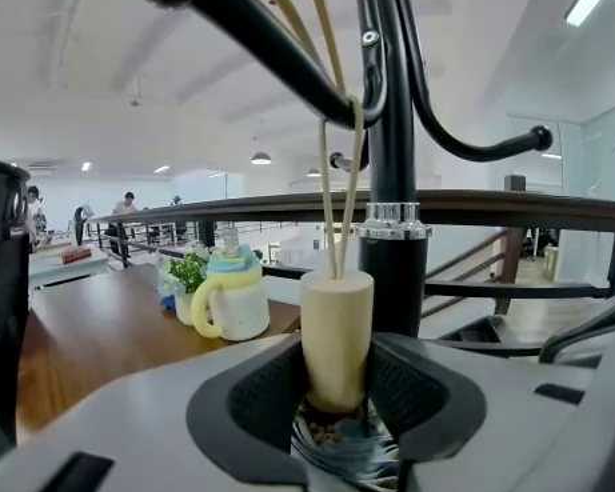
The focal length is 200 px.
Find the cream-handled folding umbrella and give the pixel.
column 335, row 320
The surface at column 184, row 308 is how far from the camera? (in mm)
414
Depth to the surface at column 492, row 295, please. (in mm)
359
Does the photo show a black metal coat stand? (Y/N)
Y
